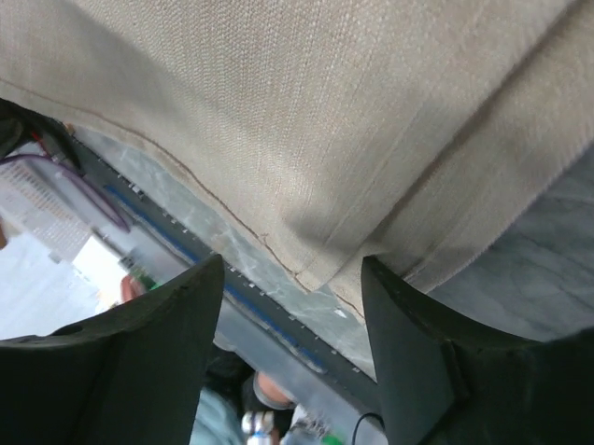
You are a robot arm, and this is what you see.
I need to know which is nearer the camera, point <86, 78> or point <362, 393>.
point <86, 78>
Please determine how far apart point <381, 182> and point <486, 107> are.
around 3.4 cm
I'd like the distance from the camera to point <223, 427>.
around 103.0 cm
